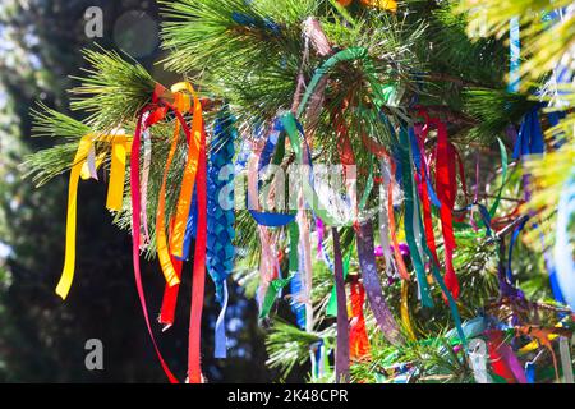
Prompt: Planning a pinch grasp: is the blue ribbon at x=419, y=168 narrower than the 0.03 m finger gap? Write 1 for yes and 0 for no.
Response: 1

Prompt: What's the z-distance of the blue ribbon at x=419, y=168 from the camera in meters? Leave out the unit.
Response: 2.29

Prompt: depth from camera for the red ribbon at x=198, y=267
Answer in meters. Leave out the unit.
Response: 2.09

